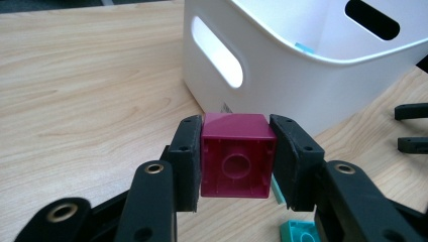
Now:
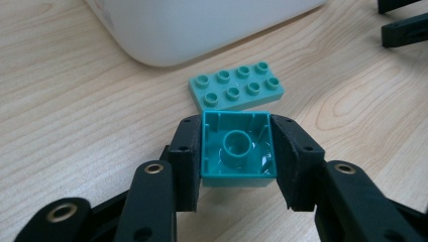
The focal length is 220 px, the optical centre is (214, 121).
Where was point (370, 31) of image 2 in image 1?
[389, 136]
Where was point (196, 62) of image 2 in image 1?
hidden
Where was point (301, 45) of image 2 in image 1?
[339, 145]
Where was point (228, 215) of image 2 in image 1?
out of view
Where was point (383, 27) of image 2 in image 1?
[399, 139]
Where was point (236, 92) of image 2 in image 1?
hidden
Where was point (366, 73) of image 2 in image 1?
[386, 173]
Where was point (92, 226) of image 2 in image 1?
on the gripper
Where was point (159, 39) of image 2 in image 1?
hidden
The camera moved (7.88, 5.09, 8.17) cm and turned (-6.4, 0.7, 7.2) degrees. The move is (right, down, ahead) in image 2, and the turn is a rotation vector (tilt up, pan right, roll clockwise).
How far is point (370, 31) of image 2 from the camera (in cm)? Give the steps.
In image 1: (389, 136)
Lens distortion: small
With the camera's turn undone = (389, 136) rotated by (6.4, -0.7, -7.2) degrees = (384, 90)
Shift in y = 90 - 31 = 59 px
Pixels from centre = 90 - 121 = -31 px
Depth = (focal length · move down - pixels from centre · move ahead) / shift = (220 · 5.09 - (-31) · 8.17) / 59 = (1119.8 - (-253.27)) / 59 = 1373.07 / 59 = 23.3 cm
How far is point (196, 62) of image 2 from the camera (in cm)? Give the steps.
In image 1: hidden, so can't triangulate
Depth by eye ≈ 17.7 cm
